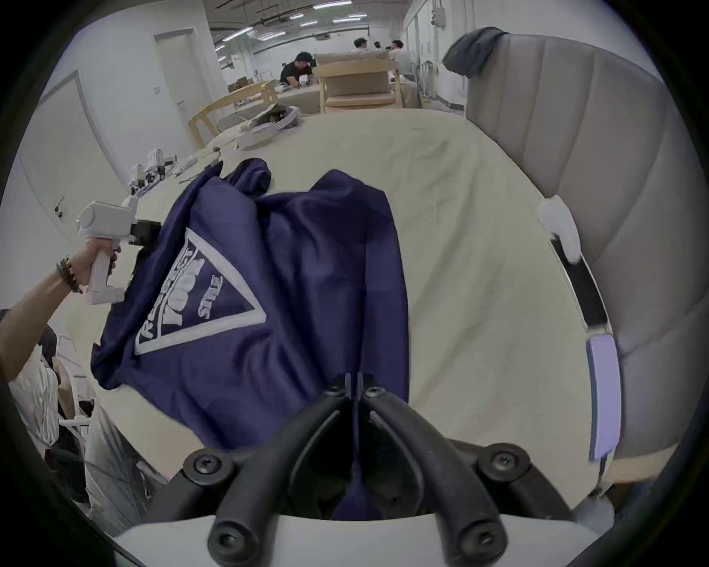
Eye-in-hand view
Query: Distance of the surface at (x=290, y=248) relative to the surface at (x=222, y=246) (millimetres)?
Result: 98 mm
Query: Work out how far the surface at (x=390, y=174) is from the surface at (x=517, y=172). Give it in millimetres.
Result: 320 mm
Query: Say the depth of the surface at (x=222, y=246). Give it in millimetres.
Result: 239 mm
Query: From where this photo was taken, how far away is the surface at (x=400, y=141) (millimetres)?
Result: 429 mm
